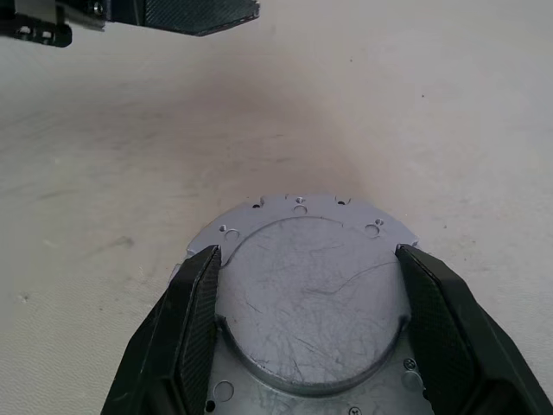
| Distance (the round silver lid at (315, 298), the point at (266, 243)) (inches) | 0.9 |
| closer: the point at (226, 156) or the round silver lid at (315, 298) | round silver lid at (315, 298) |
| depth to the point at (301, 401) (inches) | 3.2 |
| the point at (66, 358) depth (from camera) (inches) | 4.4 |
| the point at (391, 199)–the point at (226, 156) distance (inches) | 3.3 |
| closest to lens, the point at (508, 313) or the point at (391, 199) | point at (508, 313) |
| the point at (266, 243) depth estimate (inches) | 4.2 |
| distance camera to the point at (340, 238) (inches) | 4.3 |
